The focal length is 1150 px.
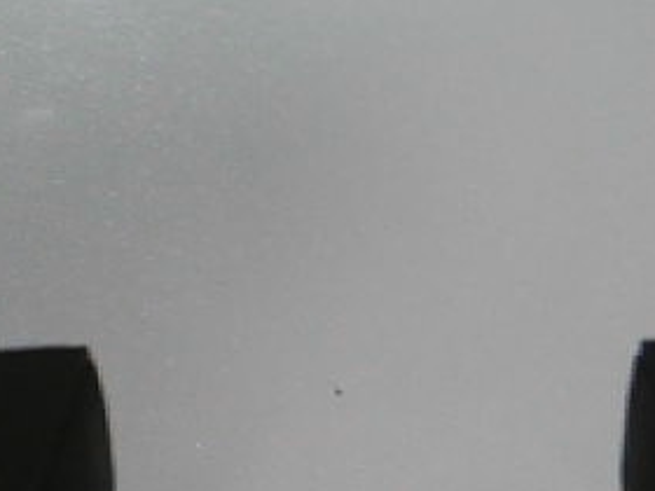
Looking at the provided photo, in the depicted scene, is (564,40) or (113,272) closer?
(113,272)

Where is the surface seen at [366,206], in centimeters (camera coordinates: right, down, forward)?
(1.4, -1.4, 41.3)

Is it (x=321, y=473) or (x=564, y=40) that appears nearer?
(x=321, y=473)

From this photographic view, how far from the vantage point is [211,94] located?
418 millimetres

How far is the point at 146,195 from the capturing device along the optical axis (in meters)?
0.409

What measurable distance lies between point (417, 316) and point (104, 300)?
10.8 centimetres

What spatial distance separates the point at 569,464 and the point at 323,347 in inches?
3.58

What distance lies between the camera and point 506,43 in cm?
43.0

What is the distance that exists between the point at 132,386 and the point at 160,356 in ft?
0.044

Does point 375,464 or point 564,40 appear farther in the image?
point 564,40

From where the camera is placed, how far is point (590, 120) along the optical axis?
425mm

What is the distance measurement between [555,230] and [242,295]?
114 mm

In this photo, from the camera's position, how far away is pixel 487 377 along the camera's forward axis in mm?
402

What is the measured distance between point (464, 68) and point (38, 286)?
0.564 feet

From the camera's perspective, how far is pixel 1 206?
0.405 meters

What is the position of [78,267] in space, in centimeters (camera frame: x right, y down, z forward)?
(-8.6, 0.7, 40.2)

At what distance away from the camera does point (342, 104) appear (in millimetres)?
421

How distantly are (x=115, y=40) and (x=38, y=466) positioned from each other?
342mm

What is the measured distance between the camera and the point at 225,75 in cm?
42.0

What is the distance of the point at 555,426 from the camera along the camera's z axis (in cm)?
40.0

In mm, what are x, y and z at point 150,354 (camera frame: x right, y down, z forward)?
(-60, 36, 397)
